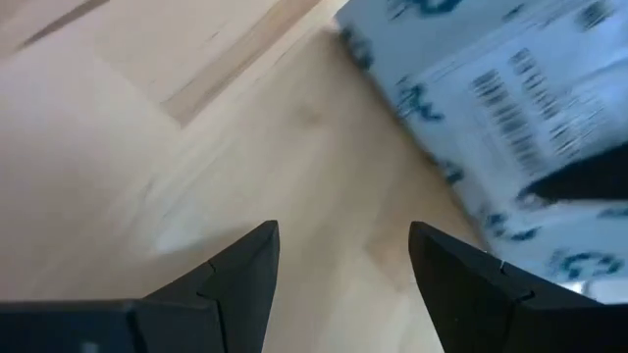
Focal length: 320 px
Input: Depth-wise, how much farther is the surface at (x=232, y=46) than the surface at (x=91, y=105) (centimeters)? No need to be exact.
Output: Around 4 centimeters.
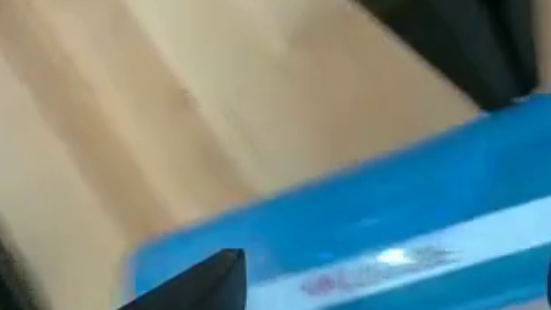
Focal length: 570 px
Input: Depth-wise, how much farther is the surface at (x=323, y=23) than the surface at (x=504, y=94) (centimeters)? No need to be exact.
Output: Around 15 centimeters.
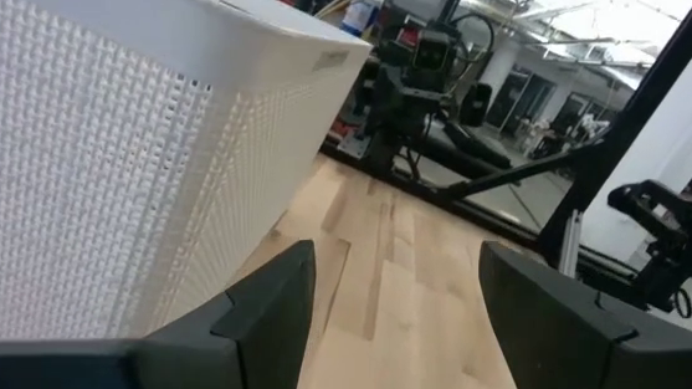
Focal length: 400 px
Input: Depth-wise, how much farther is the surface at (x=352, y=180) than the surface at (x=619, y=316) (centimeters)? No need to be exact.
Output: Around 62 centimeters.
